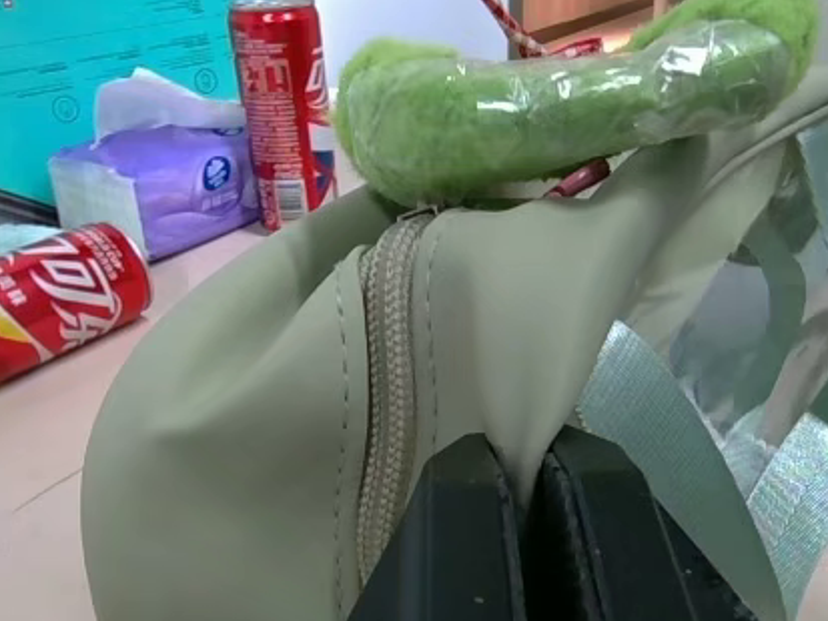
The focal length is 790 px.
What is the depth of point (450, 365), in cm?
10.8
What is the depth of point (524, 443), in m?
0.094
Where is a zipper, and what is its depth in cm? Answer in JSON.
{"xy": [385, 391], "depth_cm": 11.2}
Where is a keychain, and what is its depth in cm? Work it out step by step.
Location: (566, 105)
Edges: (342, 70), (778, 103)
Span in pixels = √((778 - 342)² + (103 - 70)²) = 437 px
Actual span ≈ 6.6 cm
Depth = focal length × actual span / span in pixels = 790 × 6.6 / 437 = 11.9 cm
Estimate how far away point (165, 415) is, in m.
0.121
